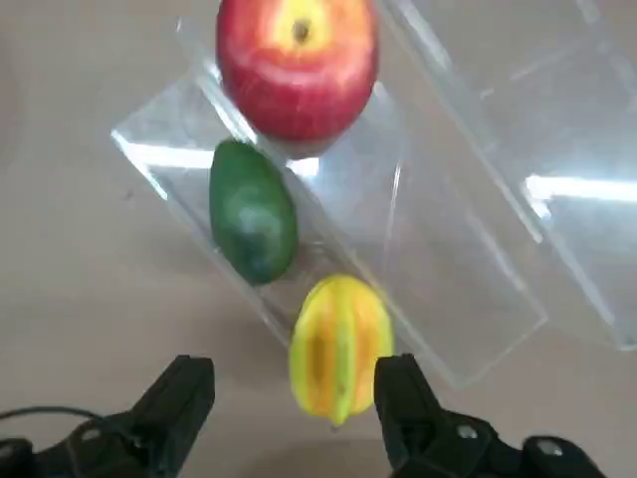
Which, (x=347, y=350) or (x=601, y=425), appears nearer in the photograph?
(x=347, y=350)

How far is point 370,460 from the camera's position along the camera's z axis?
1.174 ft

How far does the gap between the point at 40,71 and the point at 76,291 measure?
17.2 cm

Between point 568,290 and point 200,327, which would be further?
point 568,290

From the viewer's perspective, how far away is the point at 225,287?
0.324 m

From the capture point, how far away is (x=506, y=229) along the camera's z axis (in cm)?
34.4

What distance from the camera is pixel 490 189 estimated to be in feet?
1.107

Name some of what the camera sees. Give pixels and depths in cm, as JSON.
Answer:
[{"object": "star fruit", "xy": [339, 345], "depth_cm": 24.3}]

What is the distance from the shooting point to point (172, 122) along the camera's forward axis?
0.304m

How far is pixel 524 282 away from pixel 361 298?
186 millimetres

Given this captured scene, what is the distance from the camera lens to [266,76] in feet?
0.515

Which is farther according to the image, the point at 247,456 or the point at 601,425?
the point at 601,425

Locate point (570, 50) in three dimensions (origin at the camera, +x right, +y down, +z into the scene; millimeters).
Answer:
(215, -167, 330)

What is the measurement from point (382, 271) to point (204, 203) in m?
0.161

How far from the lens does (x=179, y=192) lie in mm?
311

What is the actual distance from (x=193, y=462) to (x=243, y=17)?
0.352m

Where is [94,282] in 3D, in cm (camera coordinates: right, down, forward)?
(-18.6, 3.2, 31.3)

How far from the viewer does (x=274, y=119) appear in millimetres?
169
